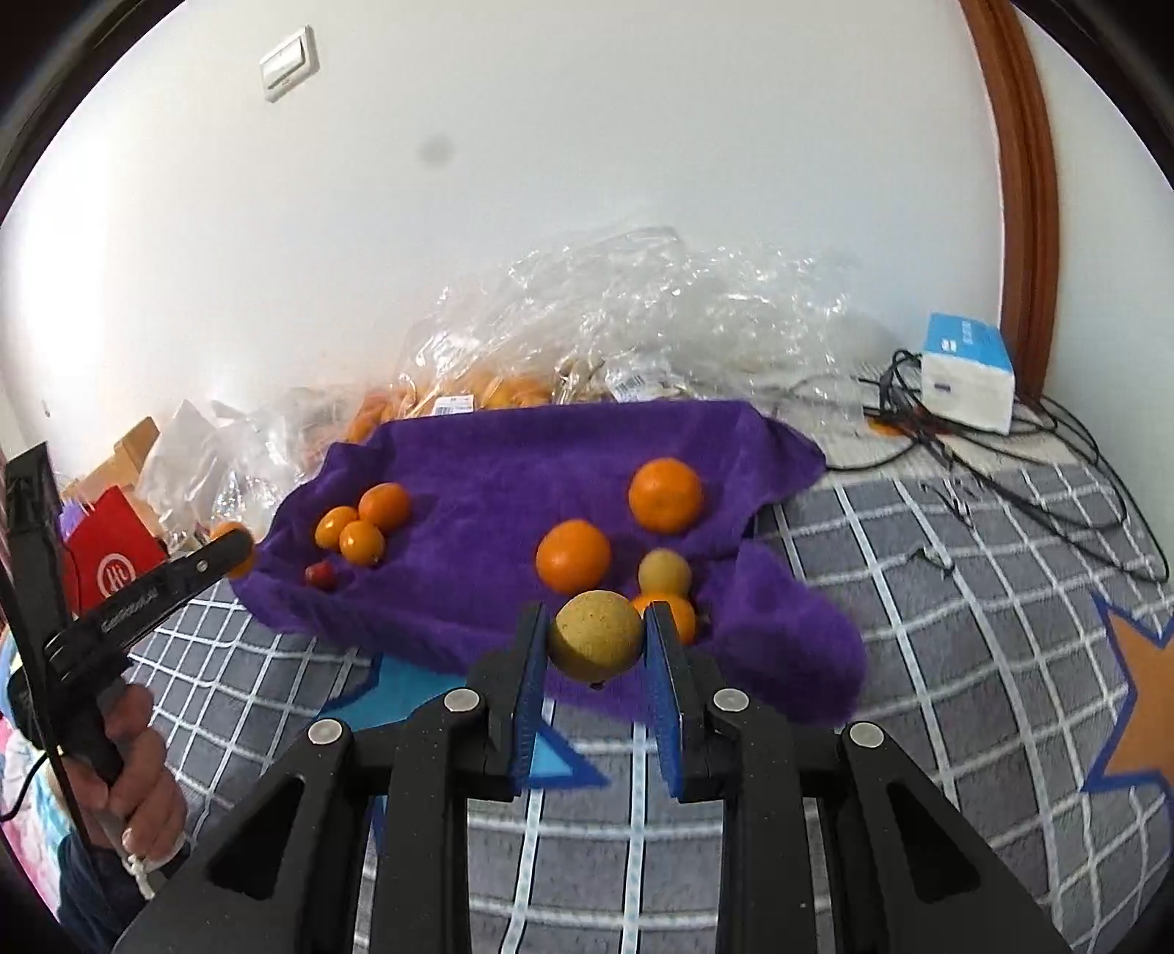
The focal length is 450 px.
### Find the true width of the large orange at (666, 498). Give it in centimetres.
4.1 cm.

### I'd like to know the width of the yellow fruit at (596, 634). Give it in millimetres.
24 mm.

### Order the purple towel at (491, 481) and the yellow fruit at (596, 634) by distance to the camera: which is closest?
The yellow fruit.

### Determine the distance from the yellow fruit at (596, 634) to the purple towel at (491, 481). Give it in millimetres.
254 mm.

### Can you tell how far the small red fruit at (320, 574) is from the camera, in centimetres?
26.6 cm.

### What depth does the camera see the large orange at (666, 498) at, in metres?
0.242 m.

